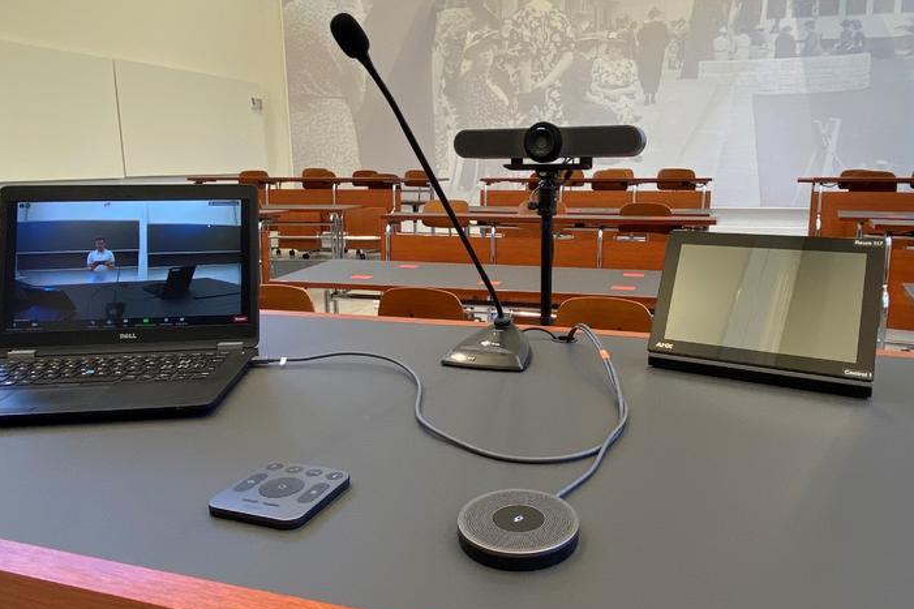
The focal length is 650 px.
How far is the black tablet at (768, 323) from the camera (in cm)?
92.9
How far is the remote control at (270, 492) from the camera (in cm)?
59.6
